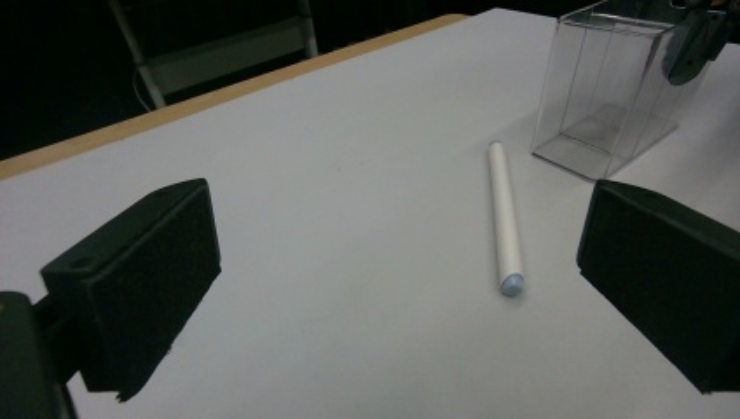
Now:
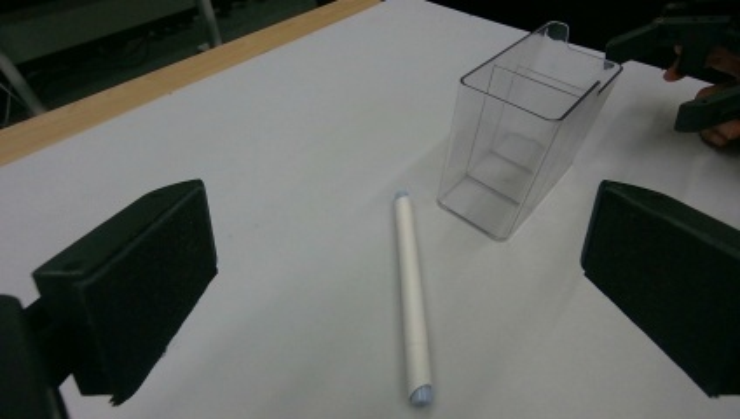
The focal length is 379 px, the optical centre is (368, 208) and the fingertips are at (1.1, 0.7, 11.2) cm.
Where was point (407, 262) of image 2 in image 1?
[500, 187]
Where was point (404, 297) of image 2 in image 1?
[496, 213]
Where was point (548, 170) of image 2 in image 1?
[642, 129]
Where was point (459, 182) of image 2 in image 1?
[553, 138]
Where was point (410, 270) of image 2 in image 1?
[503, 192]
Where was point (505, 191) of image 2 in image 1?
[600, 145]
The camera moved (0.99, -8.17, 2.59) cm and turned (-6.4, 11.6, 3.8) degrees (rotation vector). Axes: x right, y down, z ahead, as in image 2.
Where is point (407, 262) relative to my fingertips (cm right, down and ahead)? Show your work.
In image 1: (500, 187)
Lens distortion: small
Corrected for the turn = (500, 187) rotated by (6.4, -11.6, -3.8) degrees = (417, 140)
Shift in y = 140 - 262 = -122 px
Pixels from centre = 140 - 208 = -68 px
Depth = (focal length * move down - pixels from centre * move ahead) / shift = (379 * (-8.17) - (-68) * 2.59) / (-122) = (-3096.43 - (-176.12)) / (-122) = -2920.31 / (-122) = 23.9 cm
Right of the camera = (x - centre x) * depth / focal length = (407 - 368) * 23.9 / 379 = 2.5 cm
Down from the camera = (y - centre y) * depth / focal length = (262 - 208) * 23.9 / 379 = 3.4 cm
Offset = (right, down, depth) - fingertips = (2.5, 3.4, 23.9) - (1.1, 0.7, 11.2) = (1.4, 2.7, 12.7) cm
Would the fingertips close on that exact spot? no
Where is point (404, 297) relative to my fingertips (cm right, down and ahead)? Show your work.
In image 1: (496, 213)
Lens distortion: small
Corrected for the turn = (496, 213) rotated by (6.4, -11.6, -3.8) degrees = (414, 165)
Shift in y = 165 - 297 = -132 px
Pixels from centre = 165 - 208 = -43 px
Depth = (focal length * move down - pixels from centre * move ahead) / shift = (379 * (-8.17) - (-43) * 2.59) / (-132) = (-3096.43 - (-111.37)) / (-132) = -2985.06 / (-132) = 22.6 cm
Right of the camera = (x - centre x) * depth / focal length = (404 - 368) * 22.6 / 379 = 2.1 cm
Down from the camera = (y - centre y) * depth / focal length = (297 - 208) * 22.6 / 379 = 5.3 cm
Offset = (right, down, depth) - fingertips = (2.1, 5.3, 22.6) - (1.1, 0.7, 11.2) = (1.0, 4.6, 11.4) cm
Would the fingertips close on that exact spot? no
